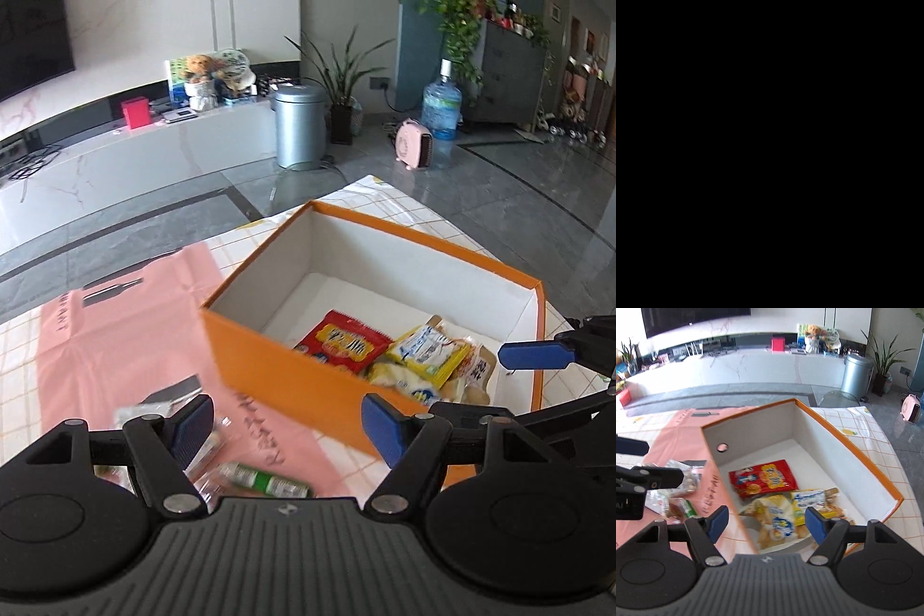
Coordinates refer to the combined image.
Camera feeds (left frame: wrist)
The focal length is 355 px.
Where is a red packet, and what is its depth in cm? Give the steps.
Location: (345, 345)
Edges: (313, 329), (377, 358)
Size in pixels = √((377 − 313)² + (358 − 329)²) = 70 px
Physical size ≈ 7.8 cm
Distance = focal length × physical size ÷ size in pixels = 355 × 7.8 ÷ 70 = 39.6 cm
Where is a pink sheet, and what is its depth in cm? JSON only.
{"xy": [120, 341], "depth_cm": 41.2}
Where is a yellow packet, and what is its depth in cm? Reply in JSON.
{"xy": [428, 353], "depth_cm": 34.9}
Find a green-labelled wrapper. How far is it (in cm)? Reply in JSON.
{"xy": [267, 484], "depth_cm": 27.9}
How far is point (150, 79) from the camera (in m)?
1.345
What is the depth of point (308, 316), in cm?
43.4
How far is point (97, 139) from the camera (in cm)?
136.5
